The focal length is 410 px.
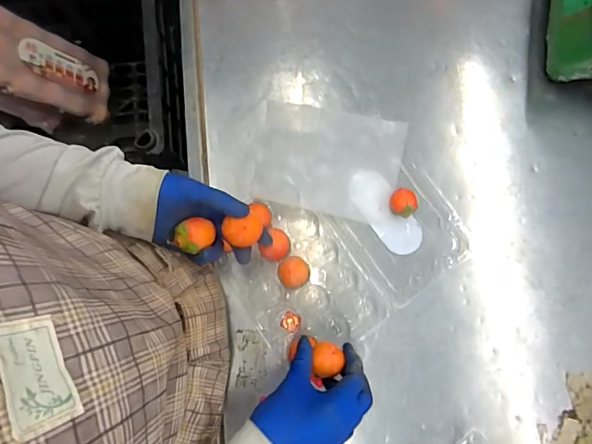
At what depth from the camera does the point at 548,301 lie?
1.729ft

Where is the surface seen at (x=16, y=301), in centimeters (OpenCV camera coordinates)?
(-13.6, 3.9, 20.8)

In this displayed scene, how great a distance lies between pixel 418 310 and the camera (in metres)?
0.535

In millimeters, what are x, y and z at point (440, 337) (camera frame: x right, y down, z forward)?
(194, 155, 533)

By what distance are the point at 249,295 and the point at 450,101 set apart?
0.407 meters

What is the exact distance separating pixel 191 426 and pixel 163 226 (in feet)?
0.638

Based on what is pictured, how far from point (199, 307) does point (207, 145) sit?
0.258 meters

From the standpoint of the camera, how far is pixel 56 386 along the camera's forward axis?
20.6cm

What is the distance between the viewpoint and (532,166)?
1.849ft

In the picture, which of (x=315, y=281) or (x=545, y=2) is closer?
(x=315, y=281)

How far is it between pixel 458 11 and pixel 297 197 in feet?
1.335

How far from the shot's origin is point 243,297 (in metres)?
0.541

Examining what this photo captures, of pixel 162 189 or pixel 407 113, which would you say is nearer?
pixel 162 189

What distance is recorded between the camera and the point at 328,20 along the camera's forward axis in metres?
0.628

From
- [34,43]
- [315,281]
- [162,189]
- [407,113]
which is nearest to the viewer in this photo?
[162,189]

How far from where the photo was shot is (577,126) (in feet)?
1.907

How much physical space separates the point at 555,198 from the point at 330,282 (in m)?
0.345

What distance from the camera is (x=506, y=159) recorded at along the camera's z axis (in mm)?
566

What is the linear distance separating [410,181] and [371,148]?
74mm

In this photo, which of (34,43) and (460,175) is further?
(34,43)

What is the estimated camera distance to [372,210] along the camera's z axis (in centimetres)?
56.0

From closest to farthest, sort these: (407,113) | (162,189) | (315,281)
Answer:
1. (162,189)
2. (315,281)
3. (407,113)

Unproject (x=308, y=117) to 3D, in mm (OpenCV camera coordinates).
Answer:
(19, -150, 583)
